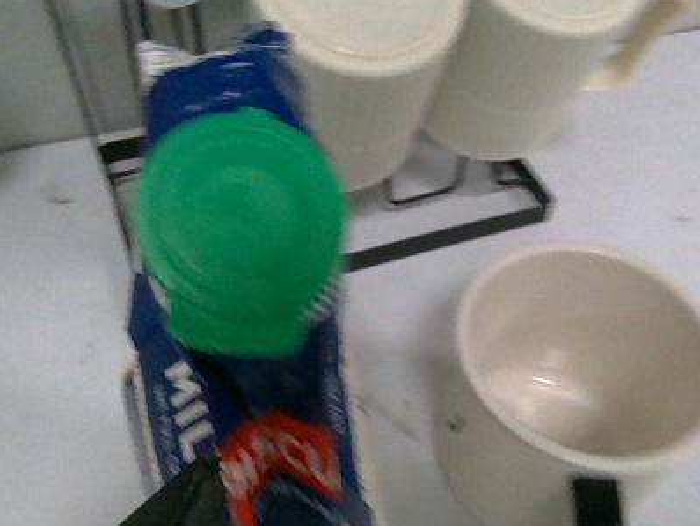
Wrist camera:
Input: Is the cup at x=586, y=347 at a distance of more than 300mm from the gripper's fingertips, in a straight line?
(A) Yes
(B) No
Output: B
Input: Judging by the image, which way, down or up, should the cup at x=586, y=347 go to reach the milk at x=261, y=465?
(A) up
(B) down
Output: B
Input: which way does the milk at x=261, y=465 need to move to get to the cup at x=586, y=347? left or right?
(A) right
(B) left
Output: A
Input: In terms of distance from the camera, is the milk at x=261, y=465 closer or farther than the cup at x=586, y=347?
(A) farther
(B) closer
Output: B
